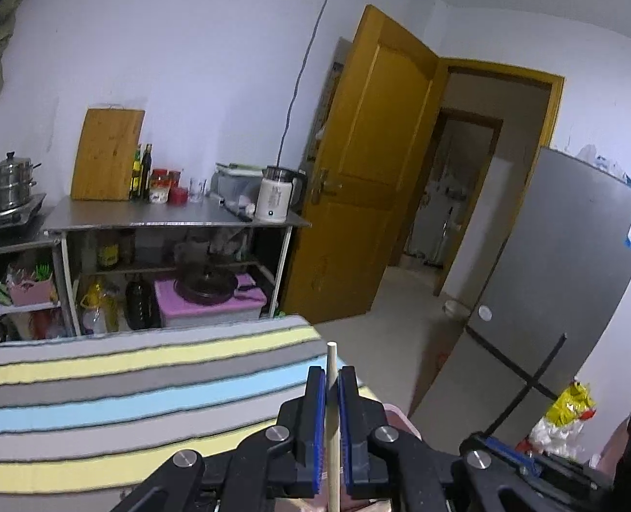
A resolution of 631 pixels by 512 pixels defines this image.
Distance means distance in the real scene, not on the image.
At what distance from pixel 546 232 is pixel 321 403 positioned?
1.067 m

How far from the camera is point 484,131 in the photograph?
8.855ft

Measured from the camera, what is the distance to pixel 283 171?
1287mm

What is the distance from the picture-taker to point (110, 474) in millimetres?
233

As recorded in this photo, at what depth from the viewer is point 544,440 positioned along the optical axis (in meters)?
0.776

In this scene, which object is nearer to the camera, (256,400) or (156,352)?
(256,400)

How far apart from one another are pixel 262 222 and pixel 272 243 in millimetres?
362

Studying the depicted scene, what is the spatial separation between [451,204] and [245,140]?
313.1cm

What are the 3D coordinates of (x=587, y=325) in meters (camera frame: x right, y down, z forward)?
(0.896, 0.192, 0.660)

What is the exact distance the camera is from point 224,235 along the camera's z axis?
5.094 feet

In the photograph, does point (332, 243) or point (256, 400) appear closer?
point (256, 400)

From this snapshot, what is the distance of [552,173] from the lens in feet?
2.517

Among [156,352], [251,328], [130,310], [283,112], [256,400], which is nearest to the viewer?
[256,400]

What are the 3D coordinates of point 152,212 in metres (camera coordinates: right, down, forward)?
(-0.697, -0.207, 1.138)

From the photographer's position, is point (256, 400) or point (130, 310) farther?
point (130, 310)

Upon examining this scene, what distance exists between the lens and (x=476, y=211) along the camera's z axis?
8.766 ft

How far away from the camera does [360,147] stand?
1.553 m

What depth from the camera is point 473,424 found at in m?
0.977

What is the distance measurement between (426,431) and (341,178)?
4.488ft

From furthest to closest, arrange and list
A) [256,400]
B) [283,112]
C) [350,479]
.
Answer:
[283,112], [256,400], [350,479]

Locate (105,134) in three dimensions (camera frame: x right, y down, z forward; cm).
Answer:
(-98.4, -61.2, 106.5)

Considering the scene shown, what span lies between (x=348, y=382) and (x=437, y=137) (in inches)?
144.06

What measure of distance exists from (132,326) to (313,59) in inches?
72.66
